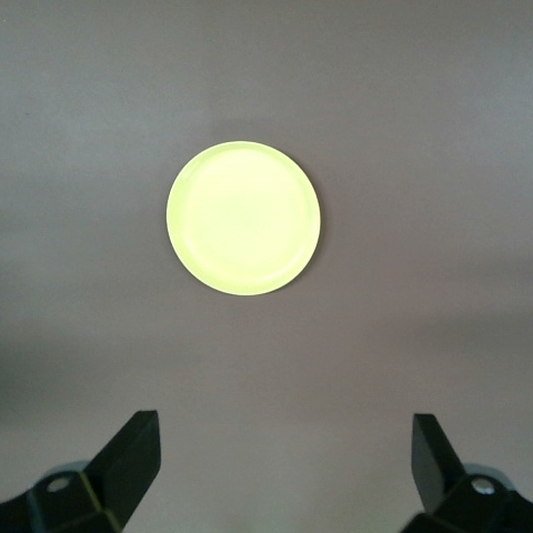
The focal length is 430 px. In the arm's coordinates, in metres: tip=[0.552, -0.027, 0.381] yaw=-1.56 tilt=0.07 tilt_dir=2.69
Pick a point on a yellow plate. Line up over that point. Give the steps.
Yellow plate: pixel (243, 219)
Spot straight below the gripper: (317, 261)
Offset right in the image ~ -0.089 m
Offset up in the image ~ 0.054 m
Image right, in the arm's axes = (cos(yaw), sin(yaw)) = (cos(-1.56), sin(-1.56)) = (0.011, -1.000)
Image up, in the arm's axes = (-sin(yaw), cos(yaw)) = (1.000, 0.011)
Move = offset right * image right + offset up * image up = -0.089 * (0.011, -1.000) + 0.054 * (1.000, 0.011) = (0.053, 0.090) m
New position = tip + move = (0.552, -0.027) + (0.053, 0.090) = (0.605, 0.063) m
Distance to move = sqrt(0.053**2 + 0.090**2) = 0.104 m
Lined up before moving (within 0.02 m)? 0.104 >= 0.02, so no
